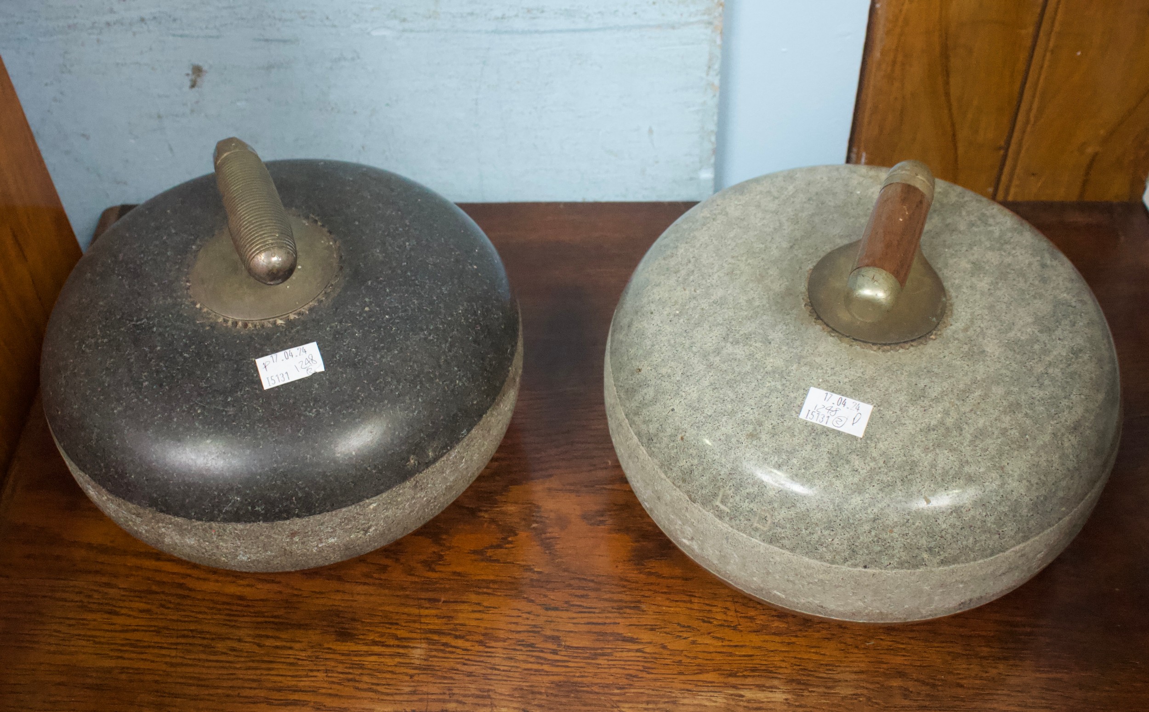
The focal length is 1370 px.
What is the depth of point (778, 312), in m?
0.757
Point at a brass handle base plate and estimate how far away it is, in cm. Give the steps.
Pixel: (254, 294)
Edges: (191, 291), (338, 262)
Size in pixels = sqrt((338 - 191)^2 + (291 - 262)^2) = 150 px
Real size ≈ 8.5 cm
Depth = focal length * real size / size in pixels = 1370 * 8.5 / 150 = 77.6 cm
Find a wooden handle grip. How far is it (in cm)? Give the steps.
Pixel: (897, 221)
Edges: (881, 269), (917, 161)
Size in pixels = sqrt((917 - 881)^2 + (269 - 161)^2) = 114 px
Real size ≈ 6.1 cm
Depth = focal length * real size / size in pixels = 1370 * 6.1 / 114 = 73.3 cm
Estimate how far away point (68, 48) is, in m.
1.035
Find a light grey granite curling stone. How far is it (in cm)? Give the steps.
Pixel: (932, 396)
Edges: (608, 348), (1111, 455)
Size in pixels = sqrt((1111 - 608)^2 + (455 - 348)^2) = 514 px
Real size ≈ 27.4 cm
Depth = focal length * real size / size in pixels = 1370 * 27.4 / 514 = 73.0 cm
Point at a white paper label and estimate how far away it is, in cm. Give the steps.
Pixel: (290, 365)
Edges: (260, 375), (322, 356)
Size in pixels = sqrt((322 - 260)^2 + (375 - 356)^2) = 65 px
Real size ≈ 3.5 cm
Depth = focal length * real size / size in pixels = 1370 * 3.5 / 65 = 73.8 cm
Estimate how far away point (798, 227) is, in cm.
80.8
